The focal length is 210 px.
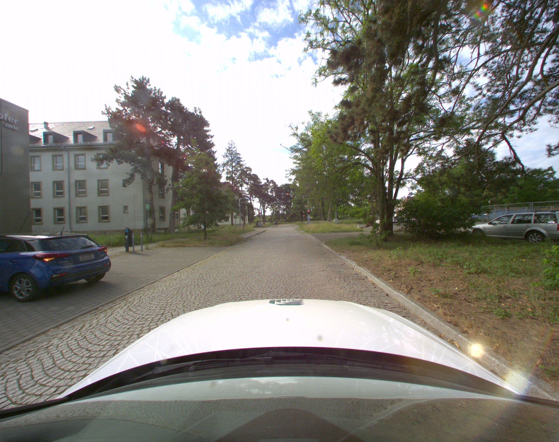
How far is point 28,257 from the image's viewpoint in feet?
15.5

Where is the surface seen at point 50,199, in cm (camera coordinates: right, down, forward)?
(-3073, -258, 2759)

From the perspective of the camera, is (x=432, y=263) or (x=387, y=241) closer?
(x=432, y=263)

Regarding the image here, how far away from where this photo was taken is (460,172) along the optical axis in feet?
28.5

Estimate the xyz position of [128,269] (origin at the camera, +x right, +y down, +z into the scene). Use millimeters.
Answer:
(-5744, 1805, 7766)

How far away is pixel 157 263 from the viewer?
8.85m

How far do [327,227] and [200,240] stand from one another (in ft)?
48.6

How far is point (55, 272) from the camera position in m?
4.81

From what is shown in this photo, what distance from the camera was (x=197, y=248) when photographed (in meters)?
13.6

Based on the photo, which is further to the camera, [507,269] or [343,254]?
[343,254]

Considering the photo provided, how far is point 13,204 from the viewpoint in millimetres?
14473

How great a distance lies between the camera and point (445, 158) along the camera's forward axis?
8.70 m

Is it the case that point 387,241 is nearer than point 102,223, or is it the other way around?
point 387,241

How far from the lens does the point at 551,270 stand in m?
3.09

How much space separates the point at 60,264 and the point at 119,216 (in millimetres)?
27700

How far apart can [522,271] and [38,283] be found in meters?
10.1

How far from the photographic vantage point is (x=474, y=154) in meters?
8.59

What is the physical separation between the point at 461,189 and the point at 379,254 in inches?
256

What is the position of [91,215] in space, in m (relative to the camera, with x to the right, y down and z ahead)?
(-25.18, -0.61, 27.50)

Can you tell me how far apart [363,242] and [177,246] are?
473 inches

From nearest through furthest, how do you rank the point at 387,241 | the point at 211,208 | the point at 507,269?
the point at 507,269, the point at 387,241, the point at 211,208

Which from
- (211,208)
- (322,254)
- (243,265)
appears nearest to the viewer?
(243,265)

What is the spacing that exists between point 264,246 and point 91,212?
28.3m
